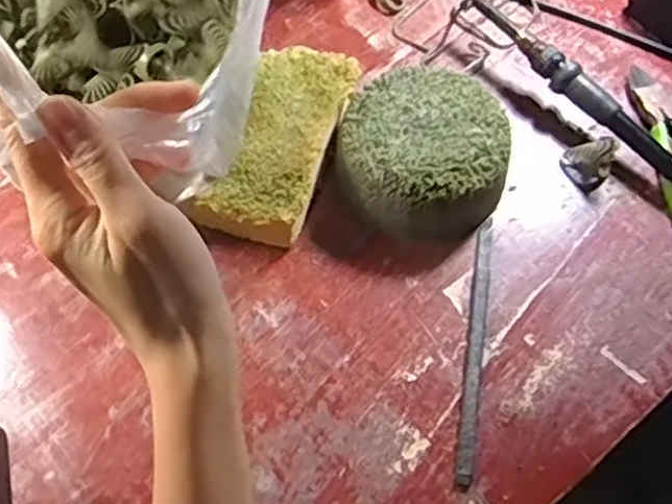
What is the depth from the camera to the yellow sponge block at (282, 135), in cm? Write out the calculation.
Opposite edges: (307, 47), (234, 237)
Real size across the line of sight: about 13.1 cm
Size in the image = sqrt((307 - 234)^2 + (237 - 47)^2) = 204 px
Focal length: about 710 px
Depth = focal length * real size / size in the image = 710 * 13.1 / 204 = 45.6 cm
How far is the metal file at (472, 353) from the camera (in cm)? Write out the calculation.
Opposite edges: (484, 222), (463, 490)
Real size across the line of sight: about 15.7 cm
Size in the image = sqrt((484 - 463)^2 + (490 - 222)^2) = 269 px
Depth = focal length * real size / size in the image = 710 * 15.7 / 269 = 41.4 cm
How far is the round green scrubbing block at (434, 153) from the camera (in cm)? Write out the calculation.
Opposite edges: (335, 153), (510, 153)
Real size across the line of sight: about 11.1 cm
Size in the image = 510 - 335 = 175 px
Depth = focal length * real size / size in the image = 710 * 11.1 / 175 = 45.0 cm
